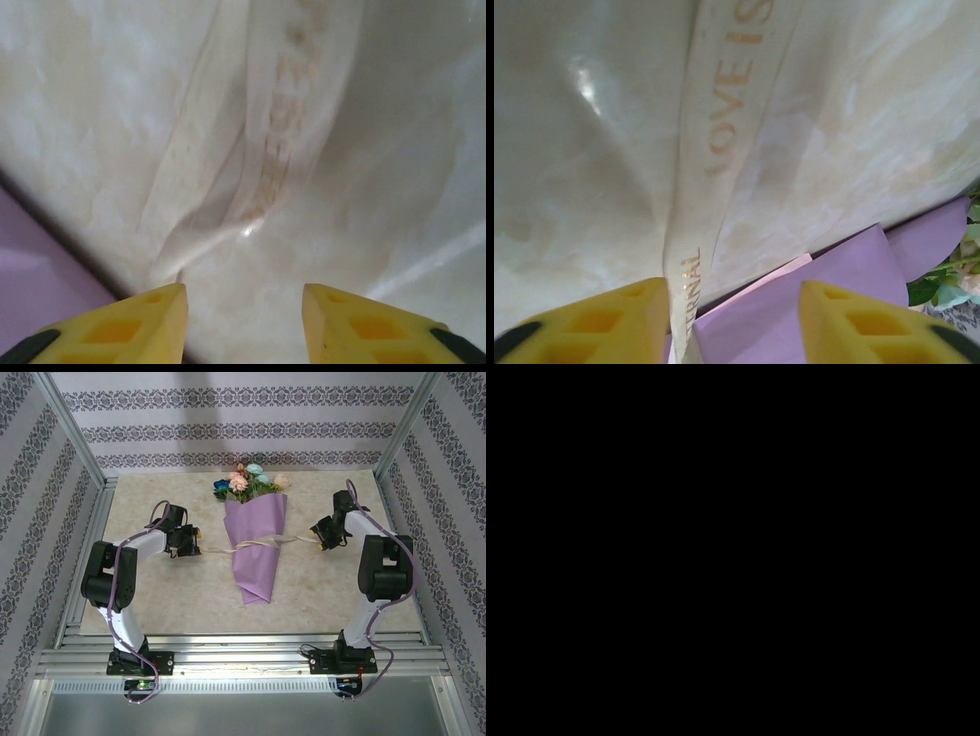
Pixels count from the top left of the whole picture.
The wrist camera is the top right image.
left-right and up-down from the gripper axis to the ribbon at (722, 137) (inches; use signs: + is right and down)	(-0.1, -1.8)
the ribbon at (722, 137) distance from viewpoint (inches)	3.4
